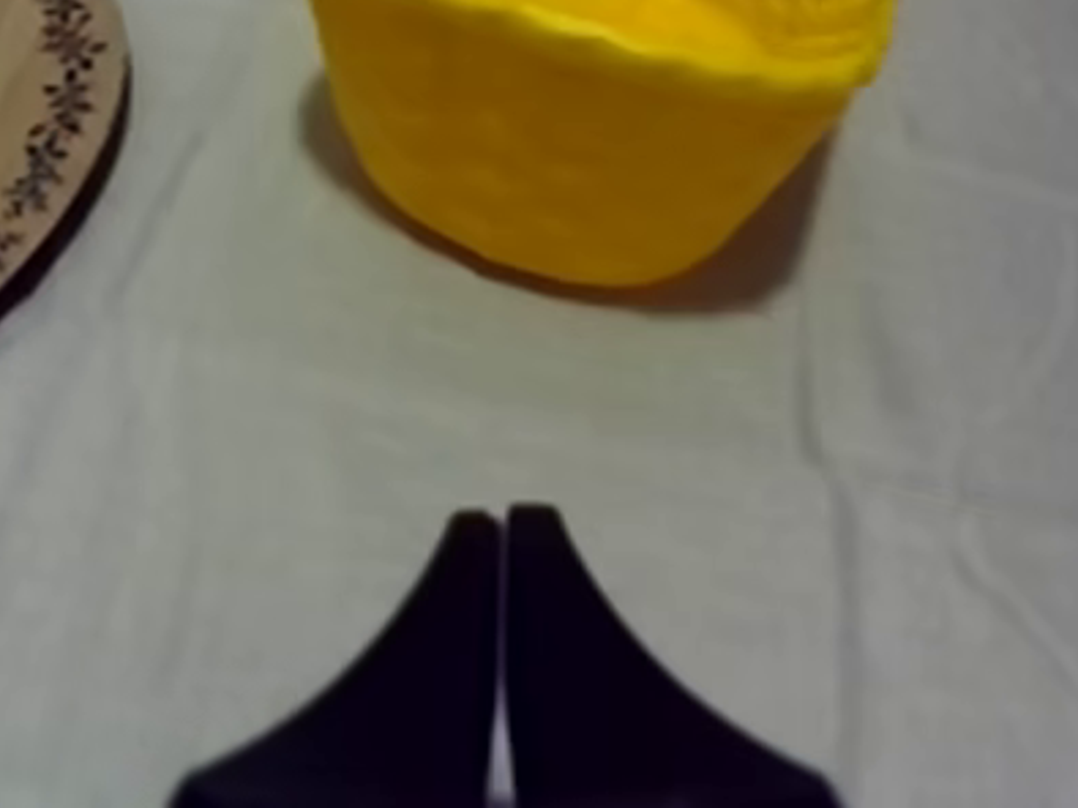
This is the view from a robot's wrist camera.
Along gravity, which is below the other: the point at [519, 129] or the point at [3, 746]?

The point at [3, 746].

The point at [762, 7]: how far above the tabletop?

2.0 cm.

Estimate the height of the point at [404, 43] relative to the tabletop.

8.4 cm.

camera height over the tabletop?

25.5 cm.

